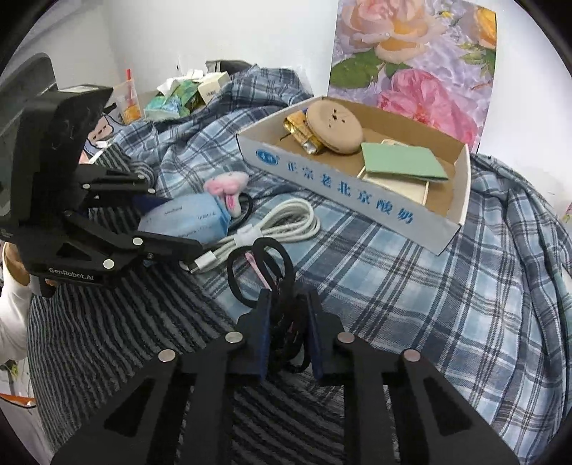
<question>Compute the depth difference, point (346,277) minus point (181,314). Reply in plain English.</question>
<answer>0.9 in, approximately.</answer>
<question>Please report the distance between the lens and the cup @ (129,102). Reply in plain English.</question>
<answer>The camera is 17.4 in from the cup @ (129,102).</answer>
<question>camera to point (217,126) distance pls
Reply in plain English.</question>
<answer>Estimated at 12.4 in.</answer>
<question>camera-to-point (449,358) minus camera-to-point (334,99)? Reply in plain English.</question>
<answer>Estimated -7.6 in.</answer>
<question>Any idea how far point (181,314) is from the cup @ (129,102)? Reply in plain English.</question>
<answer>27.2 in or so.</answer>
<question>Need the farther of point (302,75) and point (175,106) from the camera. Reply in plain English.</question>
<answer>point (302,75)</answer>
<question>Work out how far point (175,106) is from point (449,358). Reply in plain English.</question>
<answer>Around 22.1 in.</answer>
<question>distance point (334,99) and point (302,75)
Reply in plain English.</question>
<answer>roughly 8.8 in</answer>
